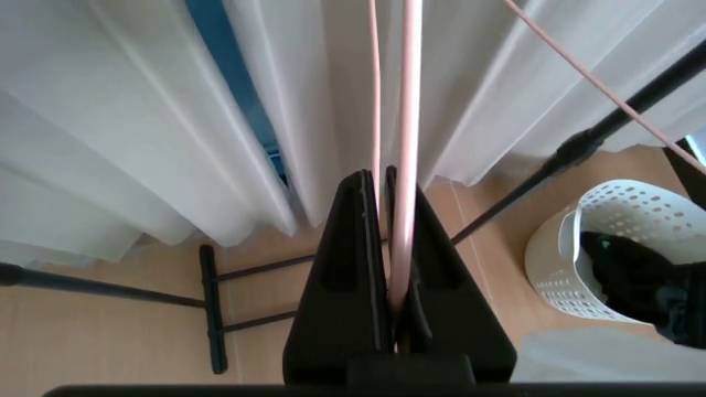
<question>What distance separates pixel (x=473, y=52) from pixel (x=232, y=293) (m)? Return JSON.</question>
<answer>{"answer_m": 0.982}</answer>
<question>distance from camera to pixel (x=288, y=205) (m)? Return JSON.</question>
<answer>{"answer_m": 0.964}</answer>
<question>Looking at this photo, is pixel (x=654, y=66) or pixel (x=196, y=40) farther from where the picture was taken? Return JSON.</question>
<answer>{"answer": "pixel (x=654, y=66)"}</answer>
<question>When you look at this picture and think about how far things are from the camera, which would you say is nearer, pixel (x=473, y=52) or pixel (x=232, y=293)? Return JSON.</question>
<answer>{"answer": "pixel (x=473, y=52)"}</answer>
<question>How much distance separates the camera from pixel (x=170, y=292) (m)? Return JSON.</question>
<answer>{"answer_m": 1.163}</answer>
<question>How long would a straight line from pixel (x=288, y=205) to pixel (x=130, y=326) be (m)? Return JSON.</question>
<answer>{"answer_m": 0.673}</answer>
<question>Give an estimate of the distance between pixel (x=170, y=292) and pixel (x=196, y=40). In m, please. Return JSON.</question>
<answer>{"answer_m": 1.000}</answer>
